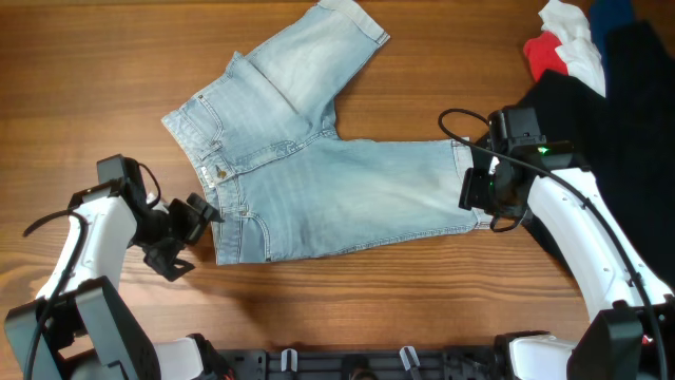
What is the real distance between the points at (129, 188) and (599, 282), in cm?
55.3
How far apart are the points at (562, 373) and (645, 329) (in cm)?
11.7
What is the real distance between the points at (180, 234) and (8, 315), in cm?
33.8
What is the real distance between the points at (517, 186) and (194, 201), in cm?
50.9
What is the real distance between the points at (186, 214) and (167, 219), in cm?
3.9
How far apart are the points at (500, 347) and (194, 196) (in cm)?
53.9
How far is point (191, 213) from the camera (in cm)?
77.0
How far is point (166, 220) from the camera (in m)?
0.734
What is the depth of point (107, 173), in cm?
69.1
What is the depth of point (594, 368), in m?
0.436
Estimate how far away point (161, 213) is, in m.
0.741
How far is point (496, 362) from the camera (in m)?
0.702
